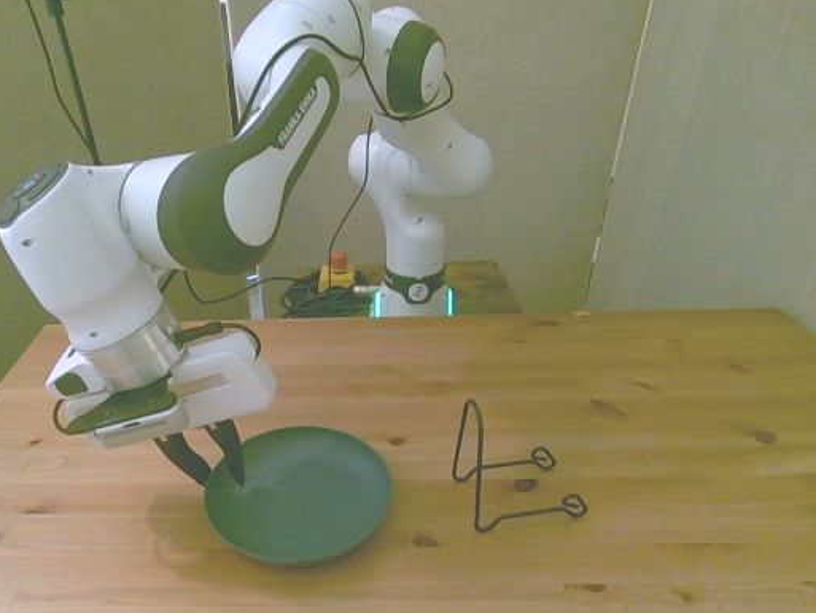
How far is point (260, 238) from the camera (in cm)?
48.9
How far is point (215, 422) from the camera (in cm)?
60.0
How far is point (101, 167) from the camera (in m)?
0.504
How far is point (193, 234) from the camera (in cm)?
46.7
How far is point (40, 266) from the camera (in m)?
0.467
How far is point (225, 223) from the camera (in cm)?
46.4
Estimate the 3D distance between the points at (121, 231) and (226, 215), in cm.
9.9
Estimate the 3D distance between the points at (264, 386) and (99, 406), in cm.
16.4
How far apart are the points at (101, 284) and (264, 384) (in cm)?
16.7
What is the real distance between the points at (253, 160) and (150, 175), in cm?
8.6
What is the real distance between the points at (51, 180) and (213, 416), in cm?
24.4
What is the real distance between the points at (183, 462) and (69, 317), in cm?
20.6
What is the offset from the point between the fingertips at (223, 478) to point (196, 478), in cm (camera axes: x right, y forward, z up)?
-2.6, -1.4, 0.3
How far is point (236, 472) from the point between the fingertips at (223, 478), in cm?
3.2
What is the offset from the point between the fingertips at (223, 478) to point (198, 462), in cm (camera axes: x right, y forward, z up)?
-2.6, -0.7, 1.8
